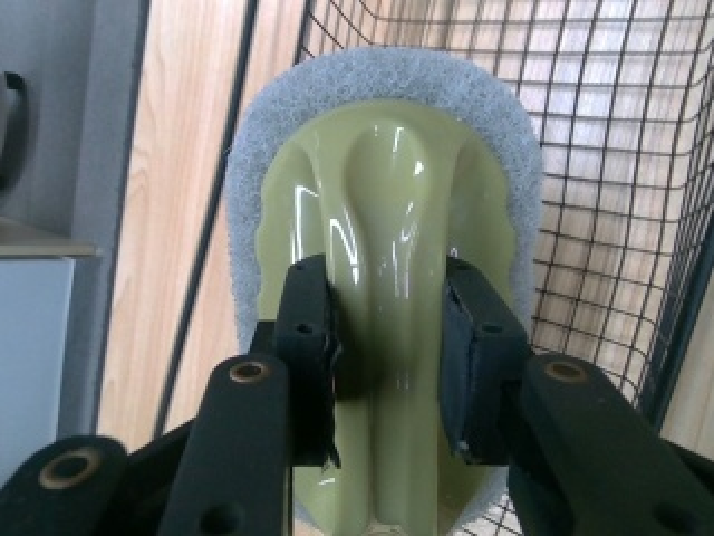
[request] How far do you reckon pixel (x=442, y=257) is from pixel (x=121, y=465) (metres)?
[reply] About 0.060 m apart.
[request] camera to pixel (x=619, y=351) distance pls
I need it in metres.
[reply] 0.210 m or so.
[request] Between pixel (x=121, y=465) and pixel (x=30, y=420), what's closest to the camera?
[reply] Looks like pixel (x=121, y=465).
[request] Q: distance between pixel (x=108, y=170) and pixel (x=70, y=186) (metres)?
[reply] My estimate is 0.190 m.
[request] How do pixel (x=70, y=186) and pixel (x=442, y=257) compare, which is closer to the camera?
[reply] Going with pixel (x=442, y=257).
[request] Say which is more distant from the camera: pixel (x=108, y=170) or pixel (x=380, y=434).
[reply] Pixel (x=108, y=170) is farther.
[request] How far is pixel (x=380, y=434) from pixel (x=619, y=351) (metres)?
[reply] Approximately 0.161 m.
